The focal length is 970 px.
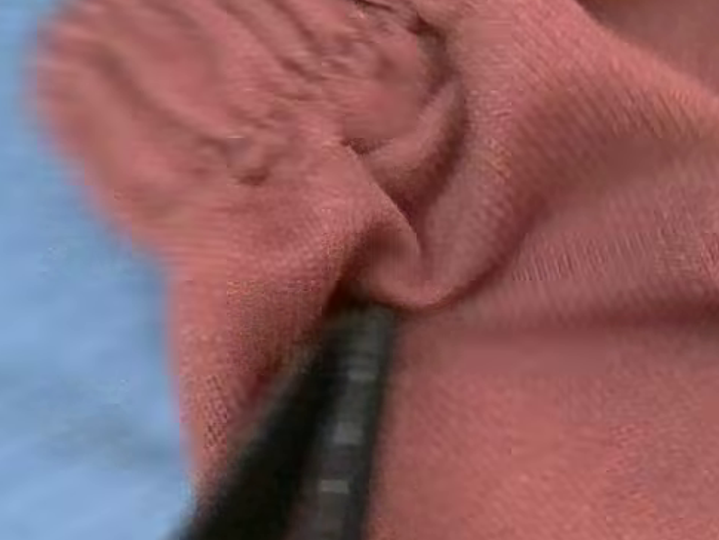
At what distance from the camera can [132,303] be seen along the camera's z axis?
0.508 feet

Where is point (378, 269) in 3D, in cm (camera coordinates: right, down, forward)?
(0.3, 0.0, 12.3)

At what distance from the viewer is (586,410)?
0.404 feet

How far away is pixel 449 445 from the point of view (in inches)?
4.90

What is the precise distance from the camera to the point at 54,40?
12.8cm

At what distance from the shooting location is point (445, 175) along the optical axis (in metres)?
0.123

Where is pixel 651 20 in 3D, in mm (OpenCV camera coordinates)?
(38, -32, 122)

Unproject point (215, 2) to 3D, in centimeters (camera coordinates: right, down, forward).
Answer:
(-1.7, -3.3, 12.6)

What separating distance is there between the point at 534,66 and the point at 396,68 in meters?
0.018

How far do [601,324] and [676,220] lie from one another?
1.7cm

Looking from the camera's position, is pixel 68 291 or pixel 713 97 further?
pixel 68 291

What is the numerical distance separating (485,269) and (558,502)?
33 mm

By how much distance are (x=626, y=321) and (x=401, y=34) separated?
0.151 ft

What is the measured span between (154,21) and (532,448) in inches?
2.84

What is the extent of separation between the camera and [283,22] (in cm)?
12.5

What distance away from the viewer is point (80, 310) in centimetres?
15.5

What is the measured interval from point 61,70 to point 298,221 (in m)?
0.035

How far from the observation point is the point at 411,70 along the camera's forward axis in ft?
0.405

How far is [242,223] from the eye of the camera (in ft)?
0.403
